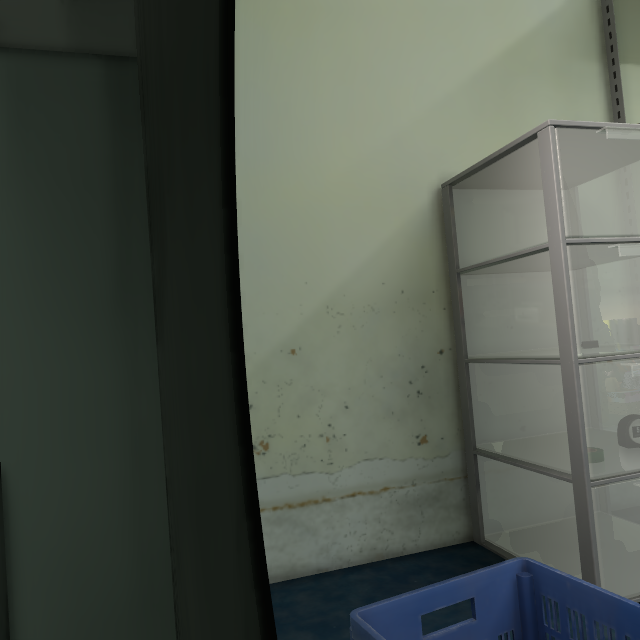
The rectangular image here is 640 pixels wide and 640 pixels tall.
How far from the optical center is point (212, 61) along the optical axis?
0.063 ft

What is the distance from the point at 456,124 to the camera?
4.541 feet

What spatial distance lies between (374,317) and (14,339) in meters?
0.847

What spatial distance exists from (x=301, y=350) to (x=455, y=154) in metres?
0.642

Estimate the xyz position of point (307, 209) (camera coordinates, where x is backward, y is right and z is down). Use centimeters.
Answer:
(-125.2, -2.9, -25.5)

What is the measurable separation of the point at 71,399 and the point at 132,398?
61 mm

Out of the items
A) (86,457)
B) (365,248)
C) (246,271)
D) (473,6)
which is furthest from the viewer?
(473,6)

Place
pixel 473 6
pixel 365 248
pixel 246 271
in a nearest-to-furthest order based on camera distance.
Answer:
pixel 246 271
pixel 365 248
pixel 473 6

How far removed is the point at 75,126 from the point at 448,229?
3.084ft

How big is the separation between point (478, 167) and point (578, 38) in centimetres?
66.6

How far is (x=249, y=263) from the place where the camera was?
120.4 cm

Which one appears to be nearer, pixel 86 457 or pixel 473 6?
pixel 86 457

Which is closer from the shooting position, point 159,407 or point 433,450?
point 159,407

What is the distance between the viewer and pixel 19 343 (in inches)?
22.26

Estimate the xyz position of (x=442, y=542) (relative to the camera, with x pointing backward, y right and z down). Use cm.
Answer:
(-129.5, 29.3, 53.2)

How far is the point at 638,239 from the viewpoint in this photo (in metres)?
1.024

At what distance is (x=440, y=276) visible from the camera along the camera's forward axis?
1.342 meters

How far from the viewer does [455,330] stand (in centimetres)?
133.1

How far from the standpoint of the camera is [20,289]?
0.569 meters

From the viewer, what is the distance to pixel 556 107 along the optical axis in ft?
4.857

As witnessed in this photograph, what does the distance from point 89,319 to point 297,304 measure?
0.674m

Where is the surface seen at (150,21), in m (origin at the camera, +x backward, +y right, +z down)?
(-0.082, -0.026, -0.045)

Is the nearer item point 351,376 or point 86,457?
point 86,457
